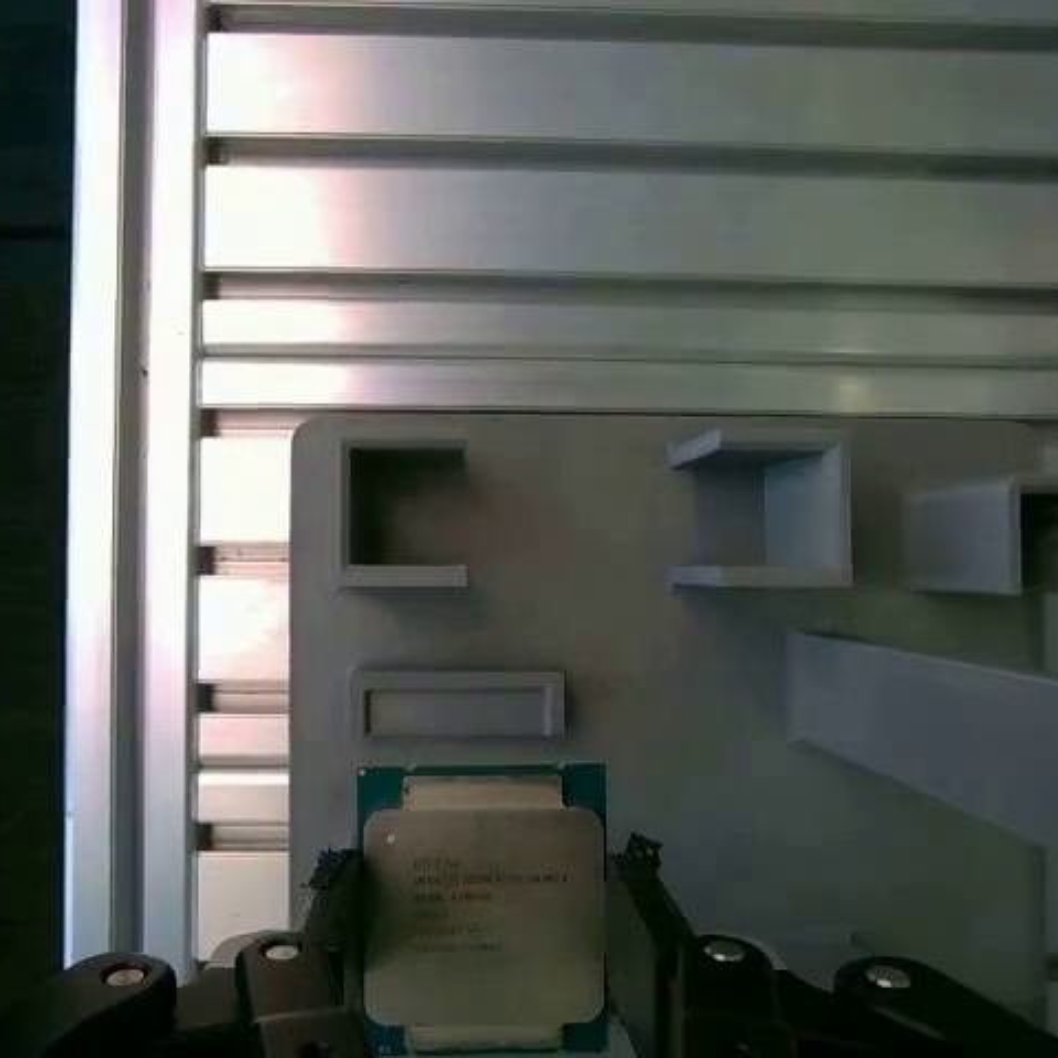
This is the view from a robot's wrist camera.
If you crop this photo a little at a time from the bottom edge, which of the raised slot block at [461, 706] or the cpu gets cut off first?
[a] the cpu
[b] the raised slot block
[a] the cpu

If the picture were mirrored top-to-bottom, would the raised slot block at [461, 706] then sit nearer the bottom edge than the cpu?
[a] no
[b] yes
[b] yes

